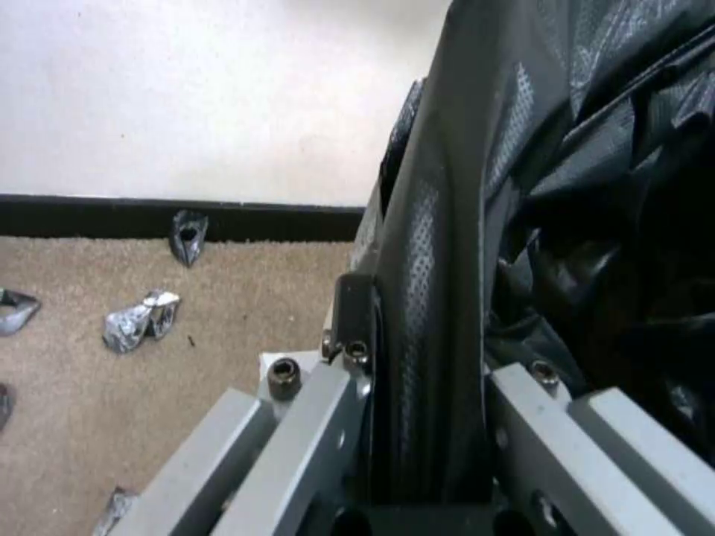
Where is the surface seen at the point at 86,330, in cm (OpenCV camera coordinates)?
(-34.6, 5.8, 45.7)

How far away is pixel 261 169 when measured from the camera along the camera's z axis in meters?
0.528

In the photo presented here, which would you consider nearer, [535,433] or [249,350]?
[535,433]

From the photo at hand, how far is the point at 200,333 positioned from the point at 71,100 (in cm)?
25.9

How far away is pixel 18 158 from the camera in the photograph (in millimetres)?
458

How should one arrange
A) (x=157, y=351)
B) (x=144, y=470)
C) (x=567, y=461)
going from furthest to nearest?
1. (x=157, y=351)
2. (x=144, y=470)
3. (x=567, y=461)

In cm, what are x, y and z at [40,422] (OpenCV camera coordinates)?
(-34.9, 12.5, 39.4)

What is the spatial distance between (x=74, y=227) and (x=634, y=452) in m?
0.646

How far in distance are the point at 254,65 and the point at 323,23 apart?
92 millimetres

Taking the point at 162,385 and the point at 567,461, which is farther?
the point at 162,385

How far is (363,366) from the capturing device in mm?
101

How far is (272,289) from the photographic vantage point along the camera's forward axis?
0.548 meters

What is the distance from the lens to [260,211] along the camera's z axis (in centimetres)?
56.6

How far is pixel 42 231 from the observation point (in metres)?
0.511

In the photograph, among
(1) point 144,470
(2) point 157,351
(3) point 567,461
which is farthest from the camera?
(2) point 157,351

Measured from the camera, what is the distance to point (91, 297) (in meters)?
0.483

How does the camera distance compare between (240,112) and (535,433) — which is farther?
(240,112)

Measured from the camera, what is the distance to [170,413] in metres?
0.426

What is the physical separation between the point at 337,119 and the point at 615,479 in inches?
18.87

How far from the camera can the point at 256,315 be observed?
1.707 ft

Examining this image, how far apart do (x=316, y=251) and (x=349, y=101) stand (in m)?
0.195

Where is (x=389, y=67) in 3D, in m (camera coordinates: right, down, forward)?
(0.040, -0.197, 0.469)
